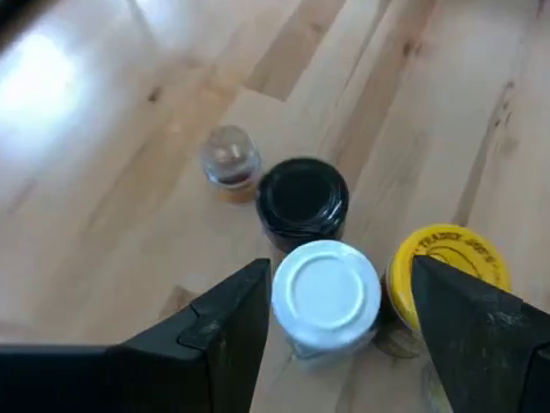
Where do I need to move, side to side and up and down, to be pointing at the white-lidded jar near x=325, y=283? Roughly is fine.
0 centimetres to the left, 3 centimetres down
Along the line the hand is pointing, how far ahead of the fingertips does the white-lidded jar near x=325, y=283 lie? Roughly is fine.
Approx. 4 centimetres
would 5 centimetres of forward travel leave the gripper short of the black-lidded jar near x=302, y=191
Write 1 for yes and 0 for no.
1
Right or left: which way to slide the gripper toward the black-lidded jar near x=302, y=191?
Left
